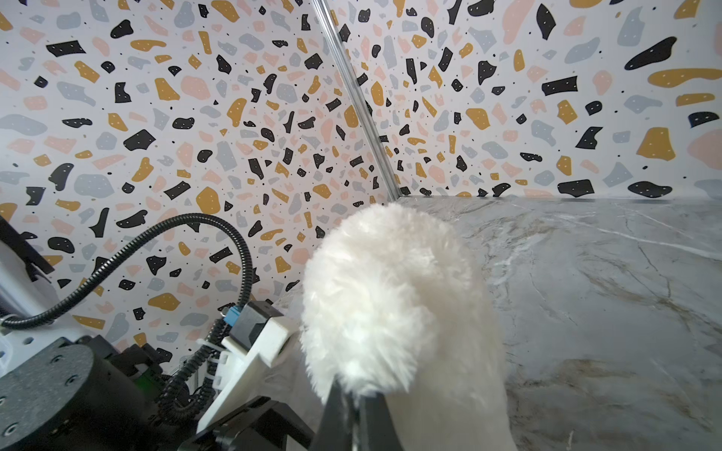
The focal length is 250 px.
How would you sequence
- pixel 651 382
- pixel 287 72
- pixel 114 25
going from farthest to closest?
pixel 287 72 → pixel 114 25 → pixel 651 382

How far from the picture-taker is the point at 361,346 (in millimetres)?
77

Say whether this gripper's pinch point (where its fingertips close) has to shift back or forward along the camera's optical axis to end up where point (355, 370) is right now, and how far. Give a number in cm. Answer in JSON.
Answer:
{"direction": "back", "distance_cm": 2.0}

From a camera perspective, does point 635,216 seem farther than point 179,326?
No

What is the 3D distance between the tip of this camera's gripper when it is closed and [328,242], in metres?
0.047

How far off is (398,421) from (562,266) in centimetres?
43.8

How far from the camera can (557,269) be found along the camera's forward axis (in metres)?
0.388

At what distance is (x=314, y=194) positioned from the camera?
0.814 m

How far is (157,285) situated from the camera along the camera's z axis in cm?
62.2

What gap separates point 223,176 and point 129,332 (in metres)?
0.408

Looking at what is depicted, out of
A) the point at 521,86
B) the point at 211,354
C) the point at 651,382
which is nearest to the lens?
the point at 211,354

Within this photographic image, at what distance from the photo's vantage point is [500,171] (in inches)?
24.52

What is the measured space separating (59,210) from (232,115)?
0.409m

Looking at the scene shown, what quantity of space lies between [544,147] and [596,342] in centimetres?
38.2

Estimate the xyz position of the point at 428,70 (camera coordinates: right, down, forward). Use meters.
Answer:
(0.181, -0.354, 0.632)

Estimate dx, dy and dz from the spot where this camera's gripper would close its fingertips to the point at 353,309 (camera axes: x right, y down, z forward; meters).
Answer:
(0.000, -0.023, -0.009)

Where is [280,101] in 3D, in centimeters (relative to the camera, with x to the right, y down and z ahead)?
(-21.8, -33.2, 74.4)

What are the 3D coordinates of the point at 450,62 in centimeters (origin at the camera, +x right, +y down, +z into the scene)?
(21.8, -34.4, 58.3)

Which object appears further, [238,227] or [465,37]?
[238,227]

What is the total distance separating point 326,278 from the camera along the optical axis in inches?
3.84

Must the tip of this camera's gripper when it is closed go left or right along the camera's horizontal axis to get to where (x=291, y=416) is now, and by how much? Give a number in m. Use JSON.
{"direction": "left", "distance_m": 0.055}

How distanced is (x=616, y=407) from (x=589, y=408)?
21 millimetres

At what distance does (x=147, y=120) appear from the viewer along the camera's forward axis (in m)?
0.596

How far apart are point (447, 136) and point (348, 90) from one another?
367 mm

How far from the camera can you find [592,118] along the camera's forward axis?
0.449 meters

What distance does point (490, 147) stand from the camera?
61.2 cm

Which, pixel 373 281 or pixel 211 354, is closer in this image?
pixel 373 281
